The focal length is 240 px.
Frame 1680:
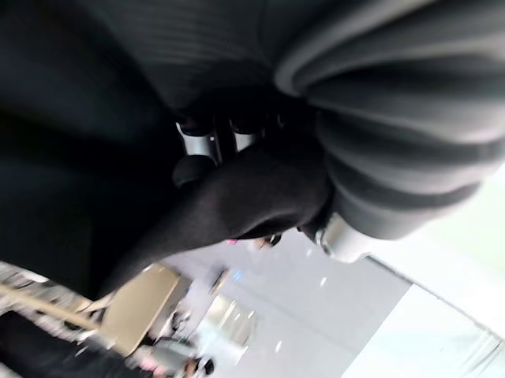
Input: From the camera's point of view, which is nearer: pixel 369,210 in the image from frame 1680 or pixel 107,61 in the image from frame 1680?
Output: Pixel 369,210 in the image from frame 1680.
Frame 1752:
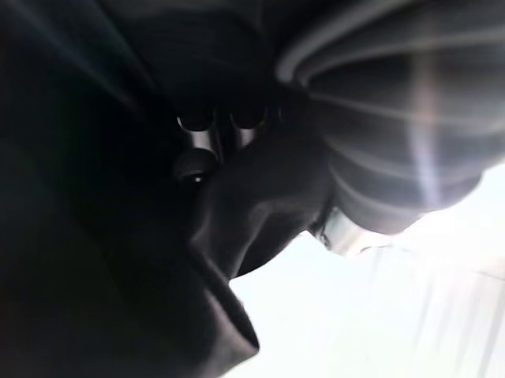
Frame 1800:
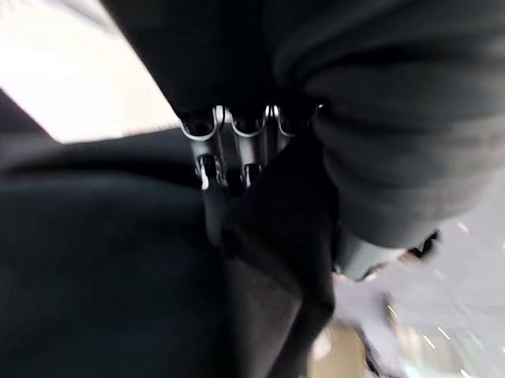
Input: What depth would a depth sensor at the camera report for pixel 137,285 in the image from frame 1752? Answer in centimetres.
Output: Approx. 6 cm.
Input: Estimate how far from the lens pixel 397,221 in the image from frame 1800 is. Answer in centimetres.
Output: Approx. 8 cm.
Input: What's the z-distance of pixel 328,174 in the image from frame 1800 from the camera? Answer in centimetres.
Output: Approx. 9 cm.
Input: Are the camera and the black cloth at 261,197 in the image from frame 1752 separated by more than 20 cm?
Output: Nope.
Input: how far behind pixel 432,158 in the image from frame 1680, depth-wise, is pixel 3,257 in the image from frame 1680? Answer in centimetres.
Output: Approx. 3 cm.
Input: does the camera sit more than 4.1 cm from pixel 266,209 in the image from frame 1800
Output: Yep.
